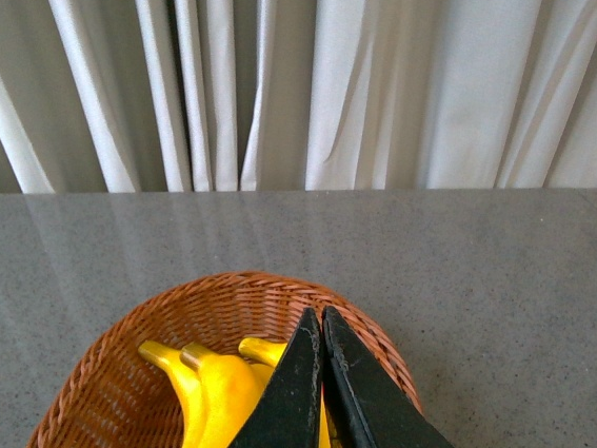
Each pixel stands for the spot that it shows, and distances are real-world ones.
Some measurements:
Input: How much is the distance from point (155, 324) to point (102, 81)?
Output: The distance from point (155, 324) to point (102, 81) is 374 millimeters.
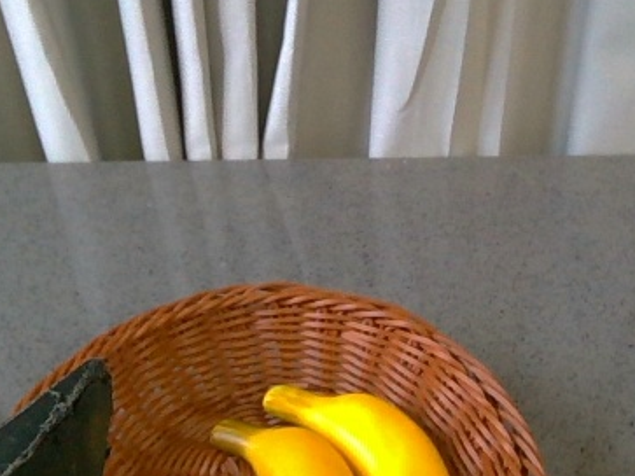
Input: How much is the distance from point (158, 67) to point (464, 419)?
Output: The distance from point (158, 67) to point (464, 419) is 422 millimeters.
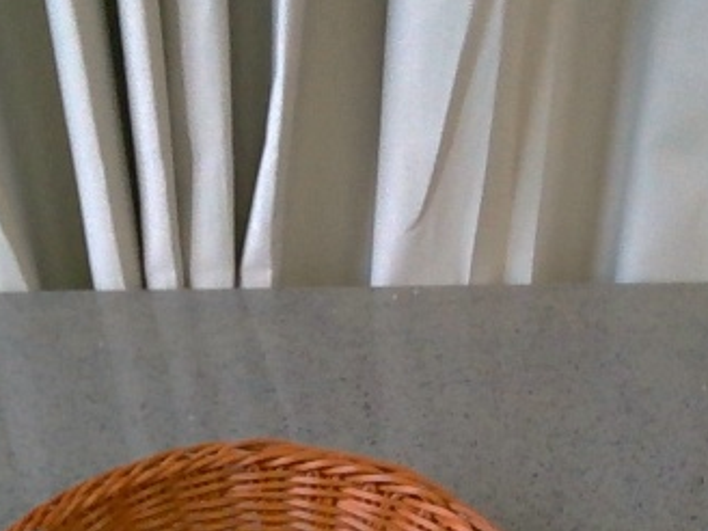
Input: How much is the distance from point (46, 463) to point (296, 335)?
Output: The distance from point (46, 463) to point (296, 335) is 195 millimeters.
